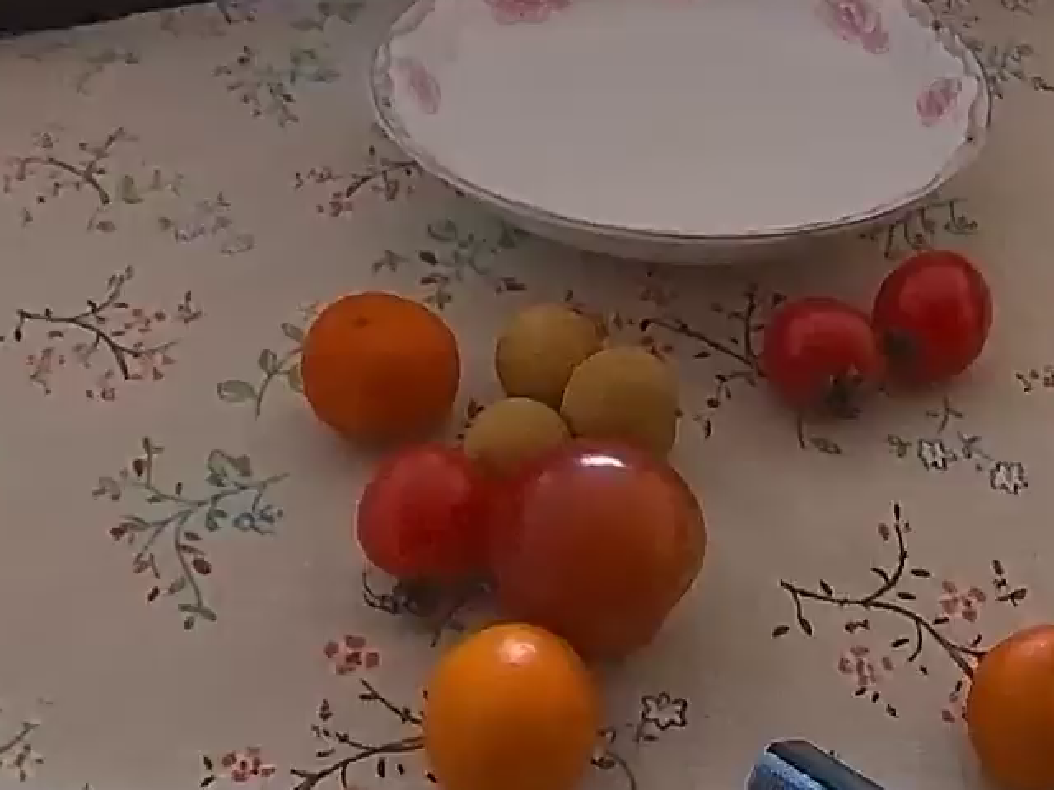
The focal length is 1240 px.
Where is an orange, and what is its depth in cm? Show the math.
Pixel: (381, 364)
Edge pixels: (300, 369), (460, 369)
Span in pixels = 460 - 300 = 160 px
True span ≈ 3.6 cm
Depth = focal length · true span / span in pixels = 1240 · 3.6 / 160 = 27.9 cm
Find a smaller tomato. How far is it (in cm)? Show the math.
Pixel: (422, 512)
Edge pixels: (424, 445), (424, 588)
Span in pixels = 588 - 445 = 143 px
True span ≈ 2.9 cm
Depth = focal length · true span / span in pixels = 1240 · 2.9 / 143 = 25.1 cm
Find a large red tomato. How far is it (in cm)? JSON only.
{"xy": [603, 545], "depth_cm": 22.2}
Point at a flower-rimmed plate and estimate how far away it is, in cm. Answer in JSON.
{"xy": [941, 130], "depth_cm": 31.5}
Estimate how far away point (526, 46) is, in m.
0.389
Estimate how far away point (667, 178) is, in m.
0.341
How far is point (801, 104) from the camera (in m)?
0.358
